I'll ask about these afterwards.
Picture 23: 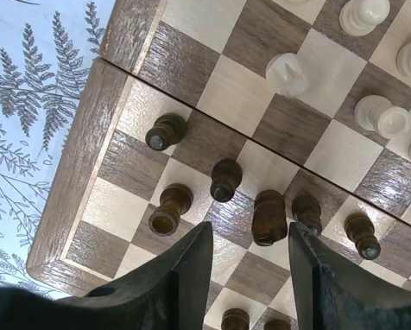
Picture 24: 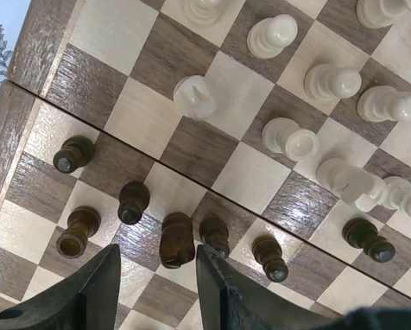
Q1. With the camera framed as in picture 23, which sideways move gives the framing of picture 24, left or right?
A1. Right

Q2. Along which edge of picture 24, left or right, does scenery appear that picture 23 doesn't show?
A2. Right

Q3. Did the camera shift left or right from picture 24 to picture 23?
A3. Left

